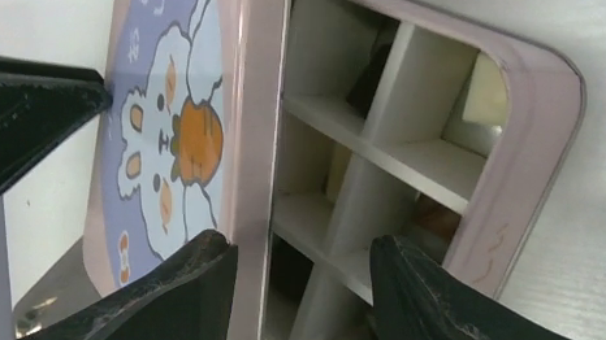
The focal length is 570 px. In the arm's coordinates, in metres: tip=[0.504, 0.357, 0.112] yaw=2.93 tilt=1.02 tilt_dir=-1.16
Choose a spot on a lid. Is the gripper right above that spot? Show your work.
Lid: pixel (184, 160)
Going straight down, the gripper lands at: (437, 208)
Error right in the picture ≈ -0.063 m
Error up in the picture ≈ 0.017 m
Picture right, in the arm's axes = (cos(yaw), sin(yaw)) = (cos(2.93), sin(2.93)) = (-0.978, 0.210)
Picture up, in the arm's axes = (-sin(yaw), cos(yaw)) = (-0.210, -0.978)
Move = error right × picture right + error up × picture up = -0.063 × (-0.978, 0.210) + 0.017 × (-0.210, -0.978) = (0.058, -0.030) m
Goal = tip + move = (0.504, 0.357) + (0.058, -0.030) = (0.562, 0.327) m
Distance to move = √(0.058² + (-0.030)²) = 0.065 m
Lined up (within 0.02 m)? 0.065 ≥ 0.02, so no
